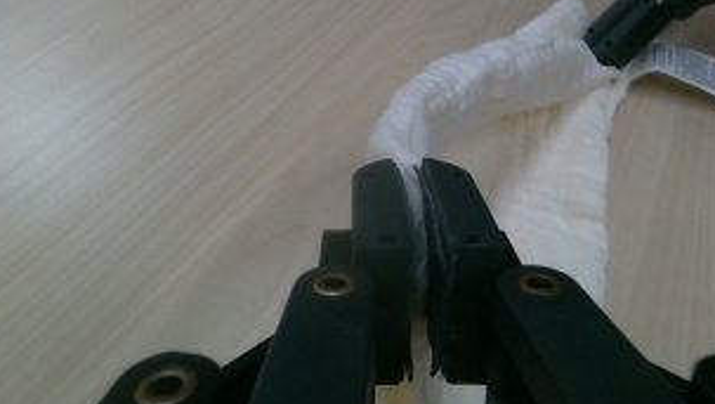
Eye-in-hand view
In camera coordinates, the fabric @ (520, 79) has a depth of 220 mm.
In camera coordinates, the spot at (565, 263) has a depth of 206 mm.
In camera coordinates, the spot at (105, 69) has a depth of 281 mm.
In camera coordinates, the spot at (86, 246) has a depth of 211 mm.
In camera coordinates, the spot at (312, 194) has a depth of 230 mm.
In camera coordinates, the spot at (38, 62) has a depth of 283 mm.
